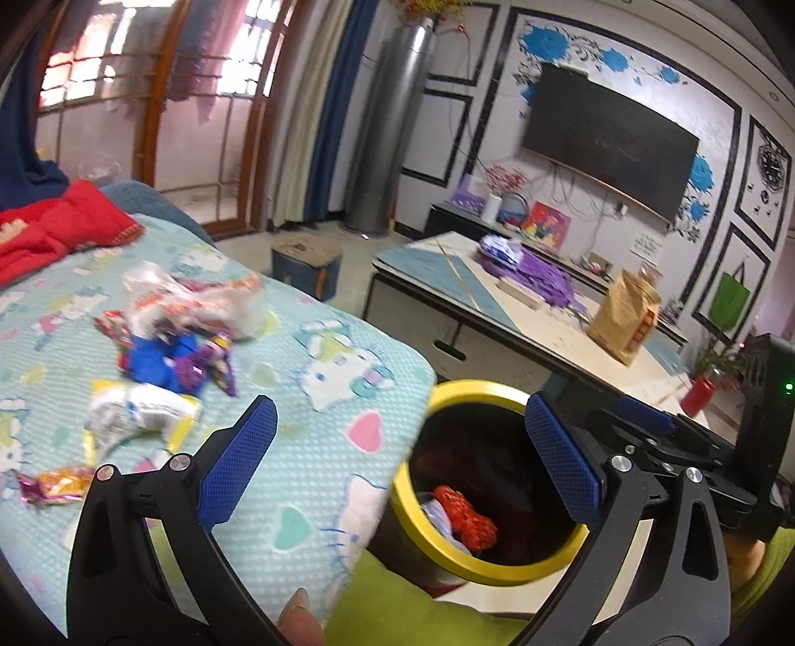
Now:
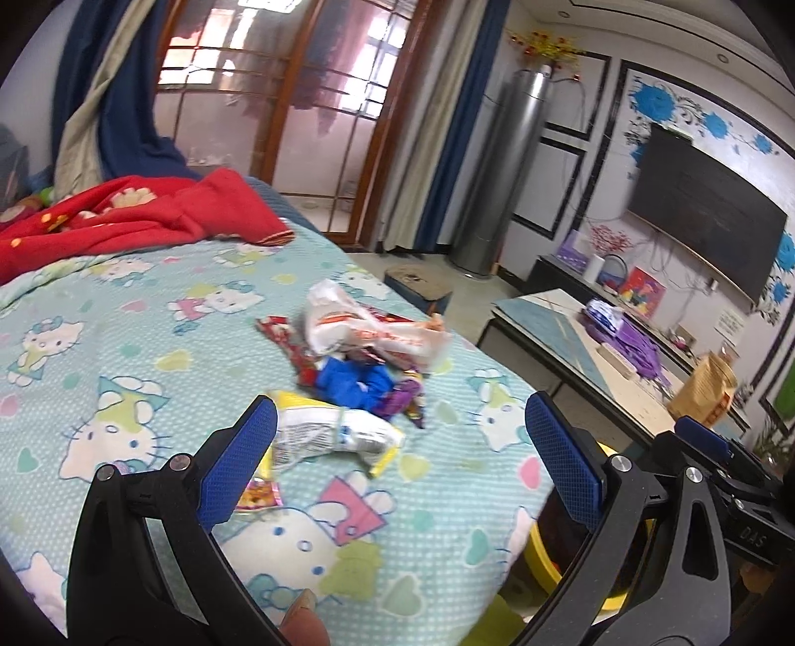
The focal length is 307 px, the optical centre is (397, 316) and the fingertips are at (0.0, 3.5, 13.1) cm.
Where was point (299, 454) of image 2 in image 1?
[107, 438]
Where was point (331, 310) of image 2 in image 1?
[144, 292]
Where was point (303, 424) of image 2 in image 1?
[100, 406]
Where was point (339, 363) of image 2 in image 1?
[144, 342]
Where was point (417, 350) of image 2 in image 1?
[223, 313]
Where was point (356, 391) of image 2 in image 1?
[159, 367]
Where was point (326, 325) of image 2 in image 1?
[144, 308]
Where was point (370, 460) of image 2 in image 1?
[164, 436]
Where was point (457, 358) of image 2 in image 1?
[286, 314]
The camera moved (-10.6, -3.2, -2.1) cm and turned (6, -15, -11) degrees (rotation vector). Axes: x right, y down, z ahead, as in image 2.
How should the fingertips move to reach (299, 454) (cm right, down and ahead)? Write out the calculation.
In image 1: (107, 438)
Lens distortion: too large to triangulate
Depth by eye ≈ 18.9 cm
Right of the camera ≈ -6.8 cm
Down from the camera ≈ 9.5 cm
Offset = (right, down, depth) - fingertips = (-6.8, 9.5, 18.9) - (0.0, 3.5, 13.1) = (-6.8, 6.0, 5.8) cm
If I closed now, would that point be between the fingertips? no
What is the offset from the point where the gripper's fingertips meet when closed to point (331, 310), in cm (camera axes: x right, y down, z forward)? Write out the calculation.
In image 1: (144, 292)
Lens distortion: too large to triangulate
Depth by eye ≈ 30.2 cm
Right of the camera = (x - centre x) * depth / focal length = (331 - 397) * 30.2 / 307 = -6.5 cm
Down from the camera = (y - centre y) * depth / focal length = (310 - 316) * 30.2 / 307 = -0.6 cm
Offset = (right, down, depth) - fingertips = (-6.5, -0.6, 30.2) - (0.0, 3.5, 13.1) = (-6.5, -4.1, 17.1) cm
If I closed now, would that point be between the fingertips? no
